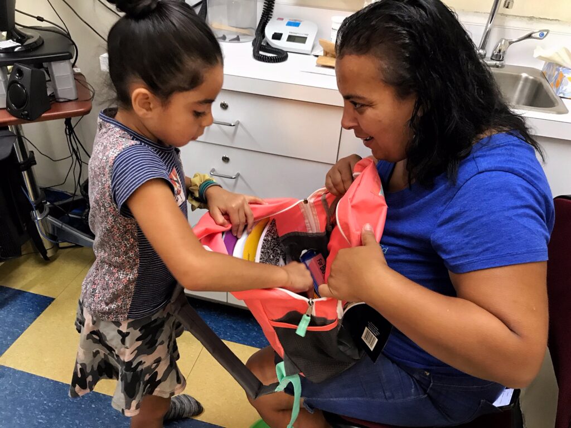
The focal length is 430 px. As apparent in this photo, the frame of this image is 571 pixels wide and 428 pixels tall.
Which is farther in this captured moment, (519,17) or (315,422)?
(519,17)

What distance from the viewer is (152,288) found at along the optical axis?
3.15 feet

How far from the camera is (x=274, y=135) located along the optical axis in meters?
1.39

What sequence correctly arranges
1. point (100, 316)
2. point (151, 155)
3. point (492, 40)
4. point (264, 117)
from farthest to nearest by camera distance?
point (492, 40)
point (264, 117)
point (100, 316)
point (151, 155)

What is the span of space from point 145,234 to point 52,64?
1097 mm

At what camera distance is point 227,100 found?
138cm

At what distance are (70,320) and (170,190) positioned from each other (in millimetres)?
1292

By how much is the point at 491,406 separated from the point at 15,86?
1567 mm

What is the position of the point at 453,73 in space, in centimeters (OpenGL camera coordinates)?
(28, 23, -71)

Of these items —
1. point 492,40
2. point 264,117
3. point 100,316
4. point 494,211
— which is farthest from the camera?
point 492,40

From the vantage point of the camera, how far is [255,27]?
1726 mm

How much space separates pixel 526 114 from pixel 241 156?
0.87 m

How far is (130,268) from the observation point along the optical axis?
903mm

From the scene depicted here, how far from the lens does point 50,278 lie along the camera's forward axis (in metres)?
1.94

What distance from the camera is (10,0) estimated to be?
4.76 ft

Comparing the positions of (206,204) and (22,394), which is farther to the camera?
(22,394)

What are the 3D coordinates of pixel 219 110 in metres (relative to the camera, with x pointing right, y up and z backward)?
(-0.21, 0.34, -1.40)

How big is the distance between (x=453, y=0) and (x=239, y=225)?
1296 mm

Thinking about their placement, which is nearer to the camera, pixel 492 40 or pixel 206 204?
pixel 206 204

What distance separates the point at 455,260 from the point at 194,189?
655 mm

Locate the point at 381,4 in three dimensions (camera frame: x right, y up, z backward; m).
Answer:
(0.16, 0.36, -0.74)

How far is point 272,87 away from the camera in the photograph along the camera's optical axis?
1.30 meters

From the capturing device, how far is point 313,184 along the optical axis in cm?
146
